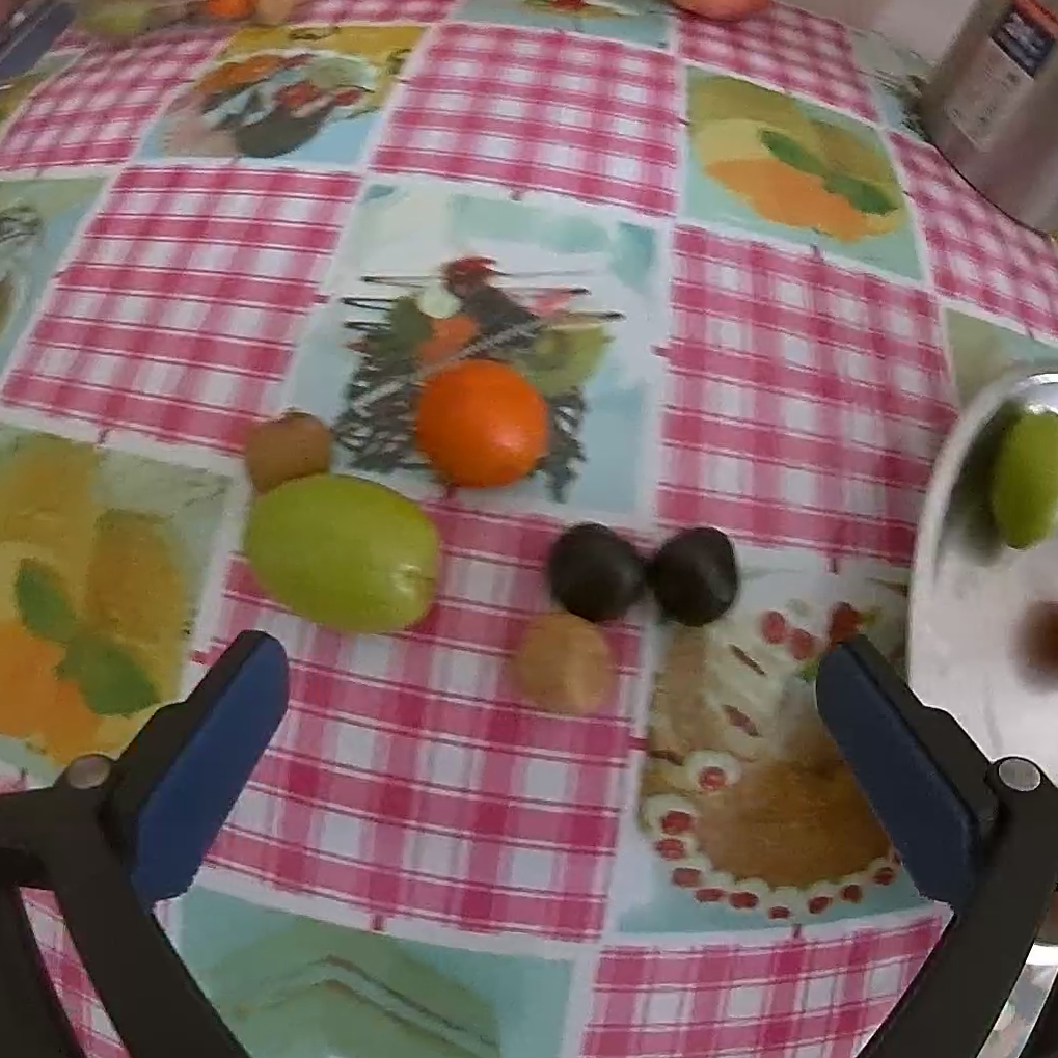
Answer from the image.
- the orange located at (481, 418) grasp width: 36 mm
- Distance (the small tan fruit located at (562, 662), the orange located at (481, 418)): 65 mm
